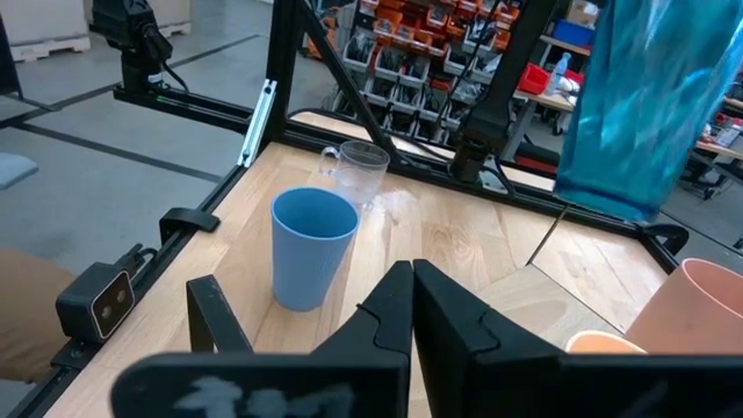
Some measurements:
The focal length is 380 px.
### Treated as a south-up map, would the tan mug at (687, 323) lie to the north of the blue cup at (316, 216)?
Yes

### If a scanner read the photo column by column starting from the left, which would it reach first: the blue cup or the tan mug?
The blue cup

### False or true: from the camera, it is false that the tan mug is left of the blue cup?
True

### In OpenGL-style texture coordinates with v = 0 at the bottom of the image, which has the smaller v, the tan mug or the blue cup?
The tan mug

